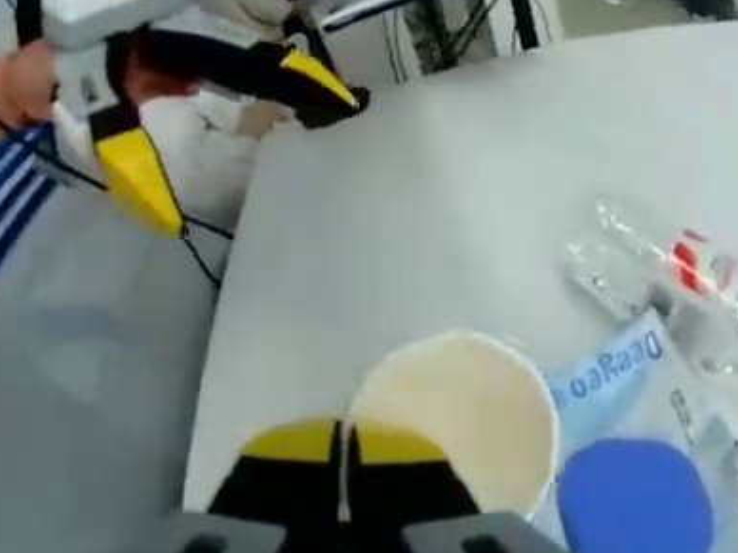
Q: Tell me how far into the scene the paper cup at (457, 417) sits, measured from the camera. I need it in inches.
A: 4.3in.
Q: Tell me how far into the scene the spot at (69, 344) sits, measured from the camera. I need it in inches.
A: 9.4in.
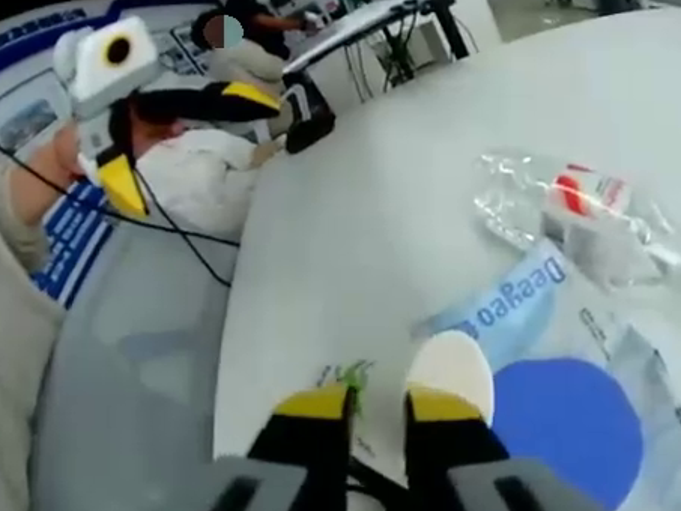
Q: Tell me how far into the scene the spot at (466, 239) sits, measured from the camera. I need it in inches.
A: 8.9in.
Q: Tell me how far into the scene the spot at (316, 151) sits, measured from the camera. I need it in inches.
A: 19.2in.
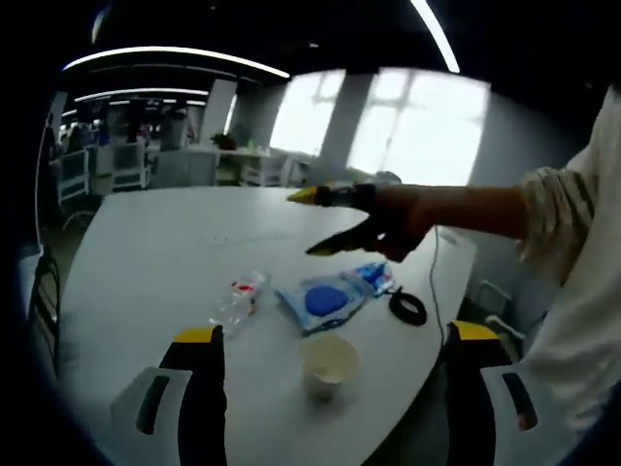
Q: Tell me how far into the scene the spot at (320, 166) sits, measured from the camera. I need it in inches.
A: 131.0in.
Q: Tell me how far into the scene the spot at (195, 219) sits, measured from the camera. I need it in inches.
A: 23.3in.
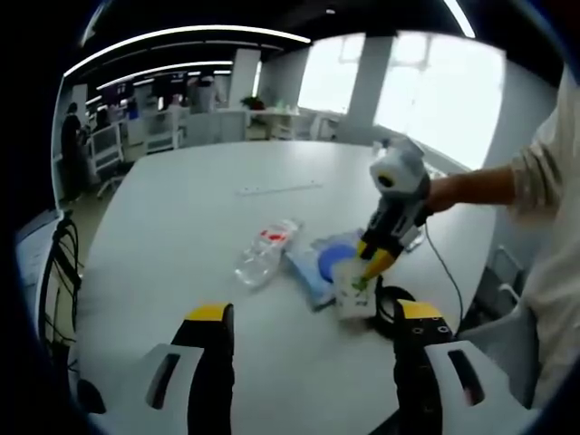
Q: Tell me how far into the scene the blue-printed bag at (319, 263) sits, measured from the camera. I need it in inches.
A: 13.5in.
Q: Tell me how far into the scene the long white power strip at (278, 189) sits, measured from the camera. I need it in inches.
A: 22.2in.
